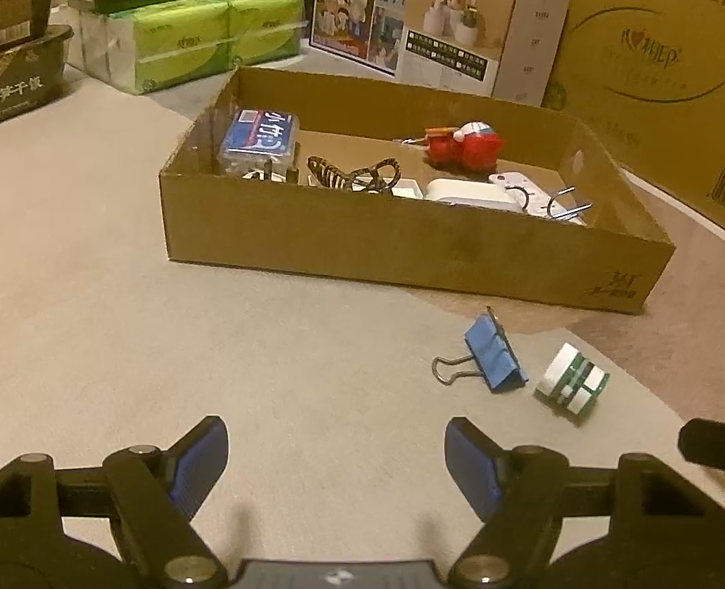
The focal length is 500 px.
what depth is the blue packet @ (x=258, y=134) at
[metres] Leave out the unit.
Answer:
0.38
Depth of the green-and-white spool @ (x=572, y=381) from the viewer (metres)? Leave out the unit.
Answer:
0.25
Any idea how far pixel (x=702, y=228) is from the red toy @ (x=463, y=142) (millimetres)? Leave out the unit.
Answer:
307
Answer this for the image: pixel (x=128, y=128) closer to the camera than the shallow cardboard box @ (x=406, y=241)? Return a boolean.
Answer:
false
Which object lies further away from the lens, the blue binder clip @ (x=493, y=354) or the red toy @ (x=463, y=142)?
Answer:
red toy
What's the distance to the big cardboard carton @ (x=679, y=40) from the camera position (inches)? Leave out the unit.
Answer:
16
